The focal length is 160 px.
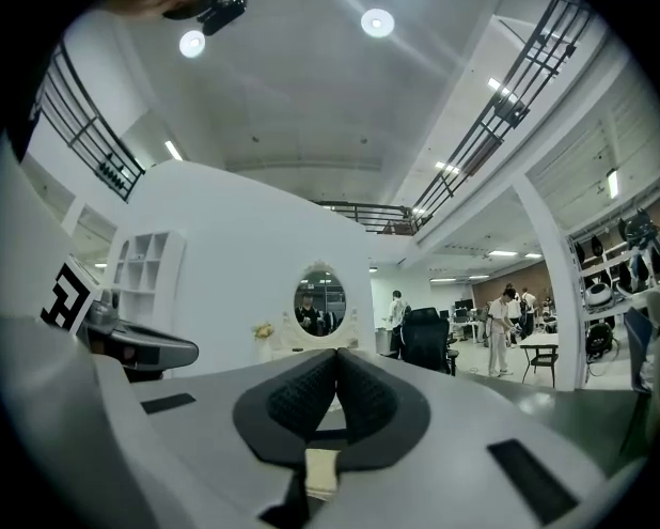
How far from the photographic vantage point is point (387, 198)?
5.163m

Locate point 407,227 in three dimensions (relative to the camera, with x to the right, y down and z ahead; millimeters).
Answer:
(1959, -958, 3815)

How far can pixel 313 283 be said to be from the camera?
1.489 meters

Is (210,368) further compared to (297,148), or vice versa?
(297,148)

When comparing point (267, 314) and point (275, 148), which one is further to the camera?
point (275, 148)

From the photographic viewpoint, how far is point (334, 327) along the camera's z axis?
1.357 meters

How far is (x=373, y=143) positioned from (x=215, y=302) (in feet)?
16.879

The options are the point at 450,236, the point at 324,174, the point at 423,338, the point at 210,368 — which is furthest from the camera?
the point at 324,174

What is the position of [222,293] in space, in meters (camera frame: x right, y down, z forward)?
(-1.007, 0.265, 1.354)

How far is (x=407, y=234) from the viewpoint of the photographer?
12.240ft

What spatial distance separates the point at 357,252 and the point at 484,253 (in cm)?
466.4

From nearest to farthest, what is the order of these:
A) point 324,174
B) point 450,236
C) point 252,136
point 450,236
point 252,136
point 324,174

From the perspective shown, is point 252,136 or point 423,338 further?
point 252,136

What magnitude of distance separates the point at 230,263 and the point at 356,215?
3.039m

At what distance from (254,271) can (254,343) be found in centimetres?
64.2

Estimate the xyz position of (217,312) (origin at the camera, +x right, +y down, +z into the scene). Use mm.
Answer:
(-1041, 437, 1293)

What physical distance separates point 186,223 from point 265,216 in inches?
40.04

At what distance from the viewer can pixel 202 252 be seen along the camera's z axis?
1.466 metres

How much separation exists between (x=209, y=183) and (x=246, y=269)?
4.617ft

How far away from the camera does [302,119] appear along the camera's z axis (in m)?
3.284

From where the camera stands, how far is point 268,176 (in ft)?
16.605

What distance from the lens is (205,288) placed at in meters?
1.359

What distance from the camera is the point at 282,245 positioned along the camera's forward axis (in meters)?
1.543
